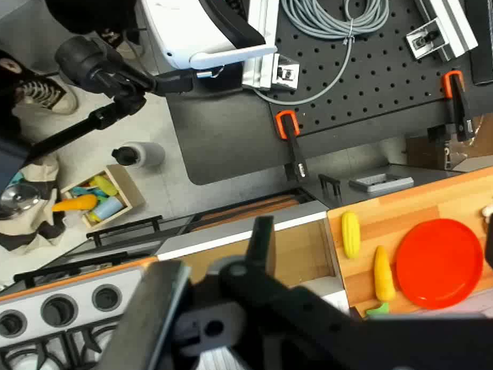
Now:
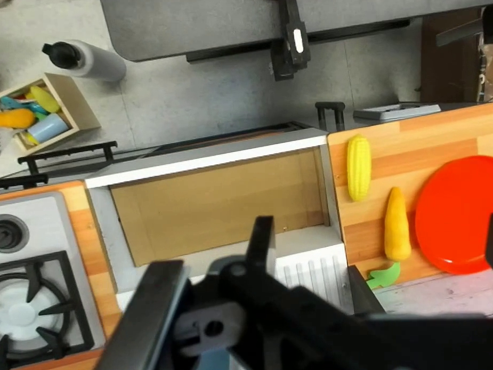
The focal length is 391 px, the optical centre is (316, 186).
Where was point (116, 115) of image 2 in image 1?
[158, 192]
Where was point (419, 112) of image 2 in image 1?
[396, 184]
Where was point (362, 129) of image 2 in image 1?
[352, 205]
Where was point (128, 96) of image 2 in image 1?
[166, 175]
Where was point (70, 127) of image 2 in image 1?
[125, 206]
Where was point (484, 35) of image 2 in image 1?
[429, 139]
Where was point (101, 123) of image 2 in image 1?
[146, 199]
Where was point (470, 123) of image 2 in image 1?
[431, 195]
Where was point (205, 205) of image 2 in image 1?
hidden
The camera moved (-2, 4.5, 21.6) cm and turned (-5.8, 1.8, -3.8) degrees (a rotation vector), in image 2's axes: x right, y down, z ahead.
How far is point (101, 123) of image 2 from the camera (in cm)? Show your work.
In image 1: (146, 199)
Lens distortion: small
With the camera's turn undone = (146, 199) rotated by (5.8, -1.8, 3.8) degrees = (131, 147)
Disparity in x = 131 - 101 = 30 px
Pixels from centre = 131 - 316 = -185 px
Depth = (focal length * move right - pixels from centre * move ahead) / disparity = (391 * (-2) - (-185) * 21.6) / 30 = (-782 - (-3996)) / 30 = 3214 / 30 = 107.1 cm
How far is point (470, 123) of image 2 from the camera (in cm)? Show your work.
In image 1: (431, 195)
Lens distortion: small
With the camera's turn undone = (431, 195) rotated by (5.8, -1.8, 3.8) degrees = (418, 163)
Disparity in x = 418 - 470 = -52 px
Pixels from centre = 418 - 316 = 102 px
Depth = (focal length * move right - pixels from centre * move ahead) / disparity = (391 * (-2) - 102 * 21.6) / (-52) = (-782 - 2203.2) / (-52) = -2985.2 / (-52) = 57.4 cm
